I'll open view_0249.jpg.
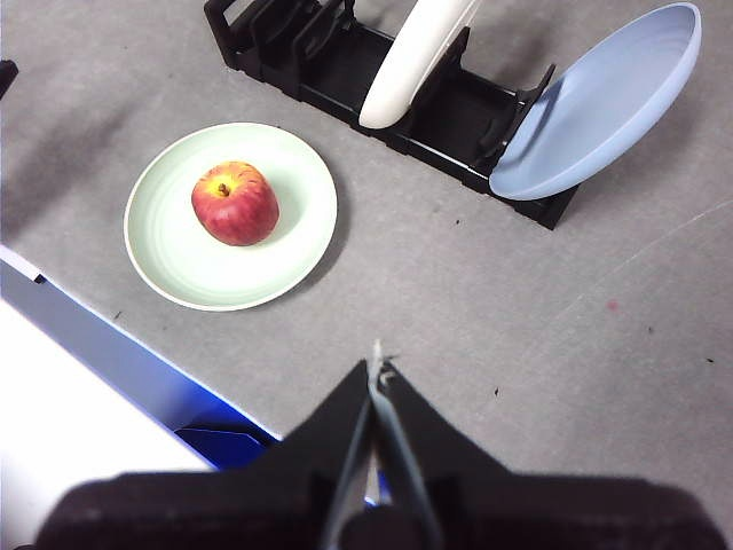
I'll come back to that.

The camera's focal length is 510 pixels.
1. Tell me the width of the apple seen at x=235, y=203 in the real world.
68 mm
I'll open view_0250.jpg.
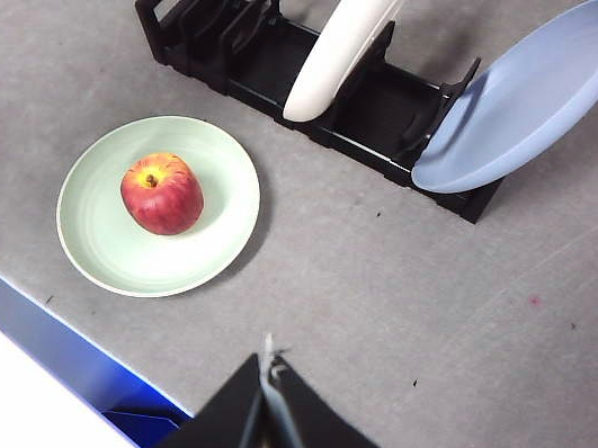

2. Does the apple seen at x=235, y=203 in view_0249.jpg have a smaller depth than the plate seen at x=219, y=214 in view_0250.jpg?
yes
